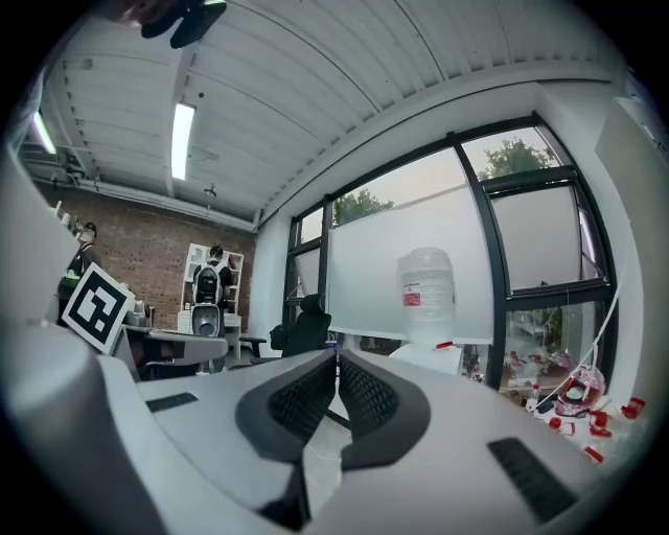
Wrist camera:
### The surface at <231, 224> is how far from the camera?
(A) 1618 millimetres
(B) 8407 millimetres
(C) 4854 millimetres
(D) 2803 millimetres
D

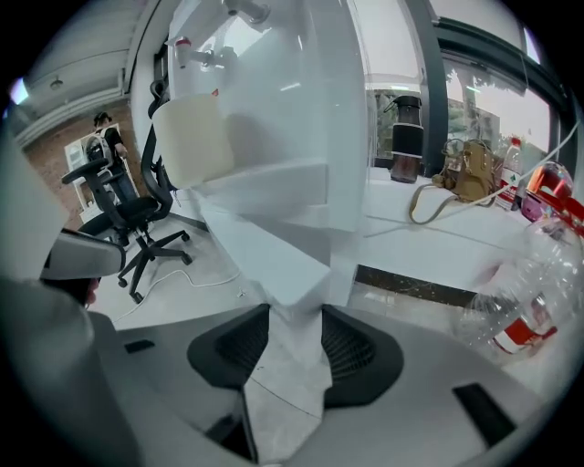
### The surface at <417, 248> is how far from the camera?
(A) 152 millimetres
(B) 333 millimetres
B

